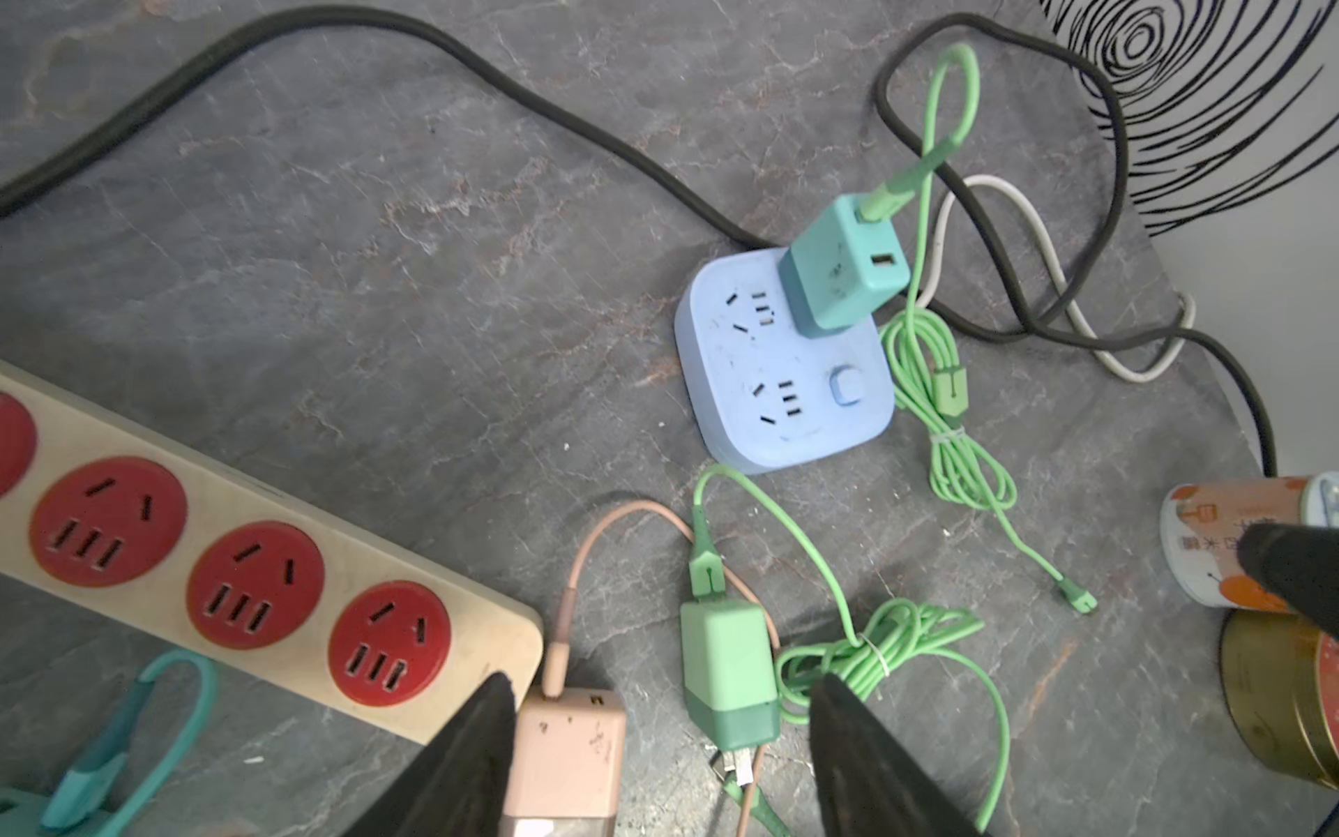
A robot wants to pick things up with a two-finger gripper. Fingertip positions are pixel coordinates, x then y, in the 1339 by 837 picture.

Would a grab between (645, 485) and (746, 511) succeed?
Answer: No

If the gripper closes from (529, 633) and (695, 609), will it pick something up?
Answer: No

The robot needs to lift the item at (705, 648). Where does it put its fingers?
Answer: [[637, 640], [778, 609]]

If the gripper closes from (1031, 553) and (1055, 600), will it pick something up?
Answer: No

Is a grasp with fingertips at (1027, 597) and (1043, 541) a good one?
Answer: Yes

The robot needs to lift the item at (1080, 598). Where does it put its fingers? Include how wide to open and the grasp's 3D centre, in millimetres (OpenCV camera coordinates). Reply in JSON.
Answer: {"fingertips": [[1038, 601], [1048, 553]], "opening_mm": 27, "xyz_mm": [218, 82, 268]}

